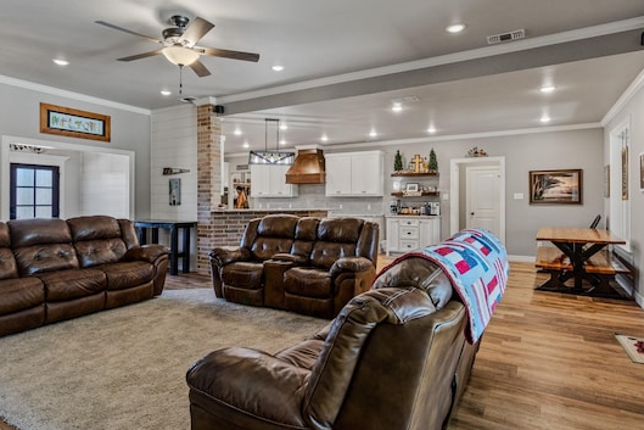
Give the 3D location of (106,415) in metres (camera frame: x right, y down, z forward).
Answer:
(-1.15, 1.07, 2.08)

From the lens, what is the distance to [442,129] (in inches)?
296

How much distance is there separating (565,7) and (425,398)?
3.45 metres

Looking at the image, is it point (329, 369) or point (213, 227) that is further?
point (213, 227)

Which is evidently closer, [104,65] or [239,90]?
[104,65]

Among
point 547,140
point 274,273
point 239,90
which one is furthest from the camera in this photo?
point 547,140

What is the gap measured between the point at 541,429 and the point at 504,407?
23cm

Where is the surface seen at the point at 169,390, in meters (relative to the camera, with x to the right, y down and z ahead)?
(-0.93, 1.07, 2.39)

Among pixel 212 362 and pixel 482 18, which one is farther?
pixel 482 18

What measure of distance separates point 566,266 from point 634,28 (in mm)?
2907

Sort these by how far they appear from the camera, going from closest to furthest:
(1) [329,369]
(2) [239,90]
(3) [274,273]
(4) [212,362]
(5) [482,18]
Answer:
1. (1) [329,369]
2. (4) [212,362]
3. (5) [482,18]
4. (3) [274,273]
5. (2) [239,90]

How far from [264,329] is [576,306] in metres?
3.49

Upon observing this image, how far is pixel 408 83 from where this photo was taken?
180 inches

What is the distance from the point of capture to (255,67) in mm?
4673

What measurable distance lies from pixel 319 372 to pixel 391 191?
786 centimetres

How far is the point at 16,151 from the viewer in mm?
7234

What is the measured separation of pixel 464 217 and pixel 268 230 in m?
5.57

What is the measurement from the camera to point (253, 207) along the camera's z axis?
10477mm

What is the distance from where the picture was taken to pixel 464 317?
1.34m

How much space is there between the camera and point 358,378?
3.83ft

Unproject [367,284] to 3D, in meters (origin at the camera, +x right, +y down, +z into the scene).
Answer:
(0.45, 0.70, 3.97)

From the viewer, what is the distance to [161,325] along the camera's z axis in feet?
11.8

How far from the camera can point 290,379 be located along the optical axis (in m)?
1.29
